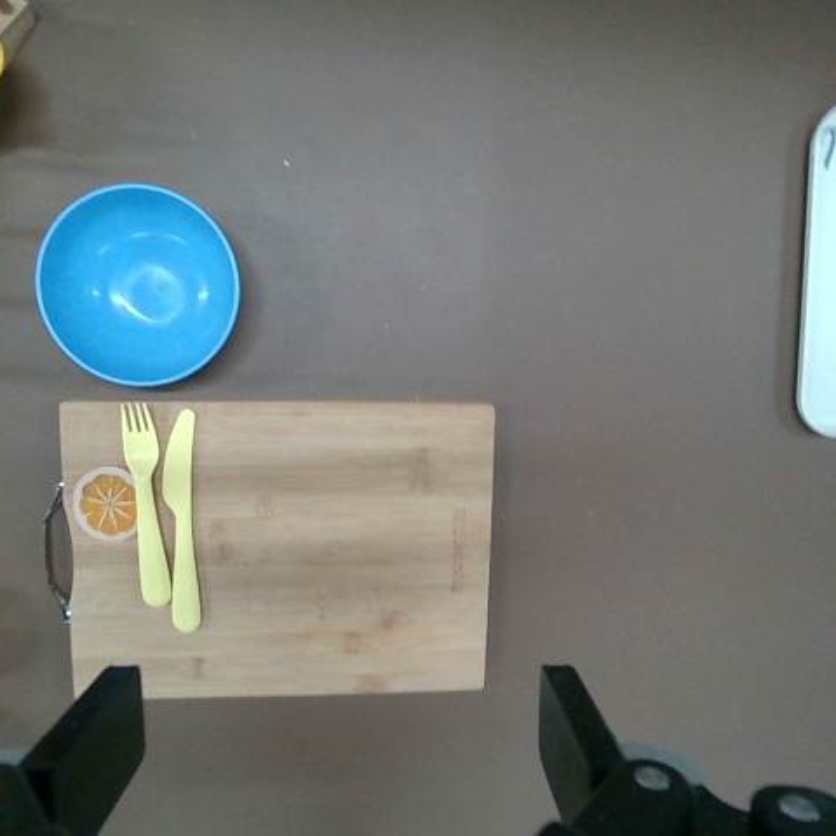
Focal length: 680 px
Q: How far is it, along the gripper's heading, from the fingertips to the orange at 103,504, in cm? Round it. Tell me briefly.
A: That'd be 34cm.
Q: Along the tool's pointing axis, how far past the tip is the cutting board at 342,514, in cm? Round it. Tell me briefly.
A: About 36cm along the axis.
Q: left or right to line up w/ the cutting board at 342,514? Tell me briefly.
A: It's left for the cutting board at 342,514.
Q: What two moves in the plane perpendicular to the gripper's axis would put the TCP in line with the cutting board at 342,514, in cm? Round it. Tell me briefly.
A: Move the gripper 2cm to the left and 4cm down.
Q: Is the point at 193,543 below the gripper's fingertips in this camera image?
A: No.
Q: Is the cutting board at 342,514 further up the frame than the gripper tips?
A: Yes.
